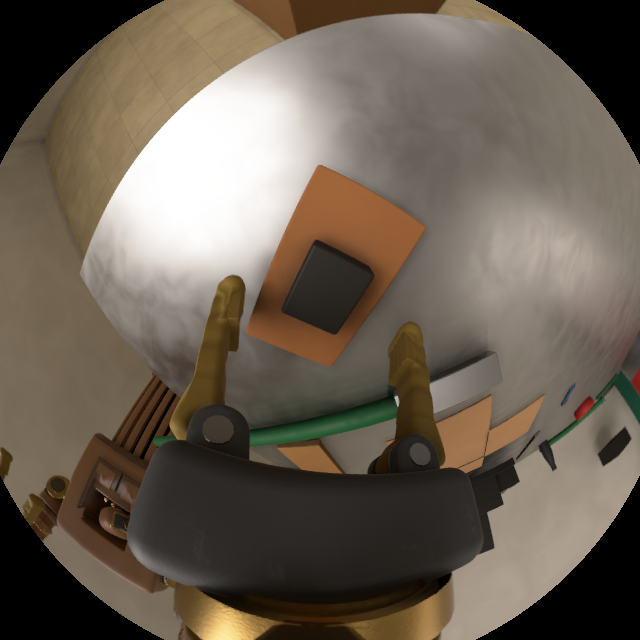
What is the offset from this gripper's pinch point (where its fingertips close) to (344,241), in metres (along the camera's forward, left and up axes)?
(-0.024, -0.011, 0.041)

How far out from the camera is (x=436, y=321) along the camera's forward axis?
0.561 feet

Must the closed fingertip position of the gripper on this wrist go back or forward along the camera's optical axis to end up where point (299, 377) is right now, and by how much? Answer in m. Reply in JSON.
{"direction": "forward", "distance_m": 0.075}

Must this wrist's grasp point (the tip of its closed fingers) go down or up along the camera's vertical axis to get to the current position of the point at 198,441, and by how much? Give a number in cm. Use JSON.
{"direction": "down", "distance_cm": 3.4}

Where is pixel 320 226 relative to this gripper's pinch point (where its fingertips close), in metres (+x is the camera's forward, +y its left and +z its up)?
(-0.028, 0.002, 0.048)

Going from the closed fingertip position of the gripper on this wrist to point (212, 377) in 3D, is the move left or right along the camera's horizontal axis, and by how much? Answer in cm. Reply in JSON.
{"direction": "left", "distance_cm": 3.9}

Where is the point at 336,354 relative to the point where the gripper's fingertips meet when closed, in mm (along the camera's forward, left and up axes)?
(18, -10, -27)

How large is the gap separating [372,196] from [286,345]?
0.112 m

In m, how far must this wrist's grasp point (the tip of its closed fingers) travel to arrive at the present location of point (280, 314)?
0.028

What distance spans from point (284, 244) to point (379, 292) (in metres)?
0.063

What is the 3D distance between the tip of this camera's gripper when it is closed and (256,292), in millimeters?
62

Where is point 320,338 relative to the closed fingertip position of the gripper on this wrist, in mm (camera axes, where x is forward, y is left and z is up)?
(11, 2, -15)

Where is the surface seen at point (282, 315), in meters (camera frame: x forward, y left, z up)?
(0.138, 0.024, 0.003)

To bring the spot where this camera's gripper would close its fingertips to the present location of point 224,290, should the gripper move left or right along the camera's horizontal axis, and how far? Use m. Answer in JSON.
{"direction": "left", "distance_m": 0.054}

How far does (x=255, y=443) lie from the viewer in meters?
0.252

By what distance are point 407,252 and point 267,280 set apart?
8.5cm

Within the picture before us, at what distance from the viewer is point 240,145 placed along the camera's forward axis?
104 mm

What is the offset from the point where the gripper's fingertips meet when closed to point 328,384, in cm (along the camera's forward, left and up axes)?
(8.0, -0.7, -6.9)

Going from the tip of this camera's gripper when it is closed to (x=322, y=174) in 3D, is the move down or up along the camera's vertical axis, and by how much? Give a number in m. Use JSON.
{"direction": "up", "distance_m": 0.073}

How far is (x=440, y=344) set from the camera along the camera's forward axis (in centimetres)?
18.4
